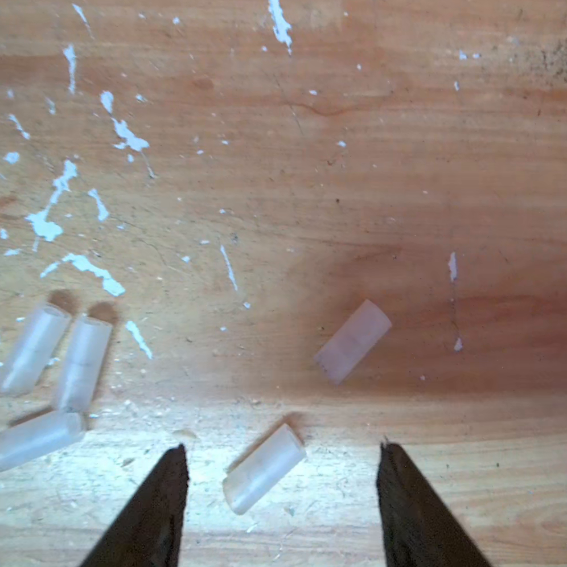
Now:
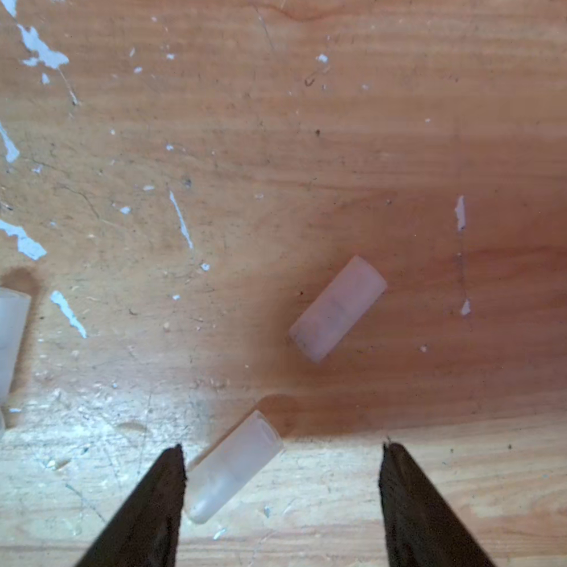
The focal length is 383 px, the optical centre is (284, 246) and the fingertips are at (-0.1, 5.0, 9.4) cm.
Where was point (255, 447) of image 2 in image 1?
[283, 454]
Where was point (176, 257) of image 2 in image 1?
[224, 296]
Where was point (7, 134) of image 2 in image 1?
[100, 199]
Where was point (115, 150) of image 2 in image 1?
[180, 212]
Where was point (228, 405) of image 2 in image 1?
[262, 419]
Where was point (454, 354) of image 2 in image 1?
[449, 383]
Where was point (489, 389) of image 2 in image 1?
[479, 414]
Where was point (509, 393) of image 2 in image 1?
[496, 418]
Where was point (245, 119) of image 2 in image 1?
[281, 190]
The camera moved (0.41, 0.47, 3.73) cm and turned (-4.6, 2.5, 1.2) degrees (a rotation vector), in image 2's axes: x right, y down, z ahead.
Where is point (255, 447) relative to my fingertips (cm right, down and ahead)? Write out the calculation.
Match in image 1: (283, 454)
Lens distortion: small
Corrected for the turn = (283, 454) rotated by (4.6, -2.5, -1.2) degrees = (271, 416)
Parallax in y = 416 - 447 = -31 px
Pixels from centre = 416 - 246 = 170 px
Depth = (focal length * move down - pixels from centre * move ahead) / parallax = (383 * 0.47 - 170 * 3.73) / (-31) = (180.01 - 634.1) / (-31) = -454.09 / (-31) = 14.6 cm
Right of the camera ~ -1.1 cm
Down from the camera ~ 7.2 cm
Offset = (right, down, depth) - fingertips = (-1.1, 7.2, 14.6) - (-0.1, 5.0, 9.4) = (-1.0, 2.2, 5.2) cm
Would the fingertips close on that exact spot? no
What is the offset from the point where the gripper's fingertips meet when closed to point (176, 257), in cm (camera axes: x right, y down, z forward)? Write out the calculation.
Match in image 1: (224, 296)
Lens distortion: small
Corrected for the turn = (224, 296) rotated by (4.6, -2.5, -1.2) degrees = (208, 267)
Parallax in x = 208 - 176 = 32 px
Pixels from centre = 208 - 284 = -76 px
Depth = (focal length * move right - pixels from centre * move ahead) / parallax = (383 * 0.41 - (-76) * 3.73) / 32 = (157.03 - (-283.48)) / 32 = 440.51 / 32 = 13.8 cm
Right of the camera = (x - centre x) * depth / focal length = (176 - 284) * 13.8 / 383 = -3.9 cm
Down from the camera = (y - centre y) * depth / focal length = (257 - 246) * 13.8 / 383 = 0.4 cm
Offset = (right, down, depth) - fingertips = (-3.9, 0.4, 13.8) - (-0.1, 5.0, 9.4) = (-3.8, -4.6, 4.4) cm
Would the fingertips close on that exact spot? no
